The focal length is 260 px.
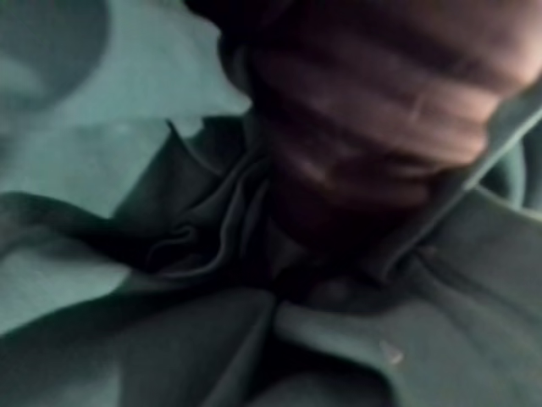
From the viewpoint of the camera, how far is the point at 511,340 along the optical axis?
1.94 inches

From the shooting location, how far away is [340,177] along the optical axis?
0.220 ft

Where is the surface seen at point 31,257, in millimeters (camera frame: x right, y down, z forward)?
(-58, 11, 61)

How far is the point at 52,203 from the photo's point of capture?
0.071 metres

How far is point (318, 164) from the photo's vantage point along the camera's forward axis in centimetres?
6.7

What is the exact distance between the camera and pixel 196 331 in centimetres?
5.6

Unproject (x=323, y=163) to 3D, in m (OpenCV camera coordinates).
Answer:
(0.012, -0.012, 0.066)

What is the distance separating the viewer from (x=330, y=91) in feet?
0.189

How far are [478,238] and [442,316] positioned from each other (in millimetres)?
22

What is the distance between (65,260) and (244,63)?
0.065 meters

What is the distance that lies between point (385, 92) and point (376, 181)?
0.021 m

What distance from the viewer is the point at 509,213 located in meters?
0.061

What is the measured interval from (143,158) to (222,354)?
5.5 centimetres

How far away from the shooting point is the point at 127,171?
7.1 cm

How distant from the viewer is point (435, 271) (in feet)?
0.205

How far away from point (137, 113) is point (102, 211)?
0.099ft

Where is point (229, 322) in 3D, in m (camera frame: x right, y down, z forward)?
(-0.011, 0.026, 0.060)

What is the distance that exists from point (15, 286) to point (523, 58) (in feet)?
0.382
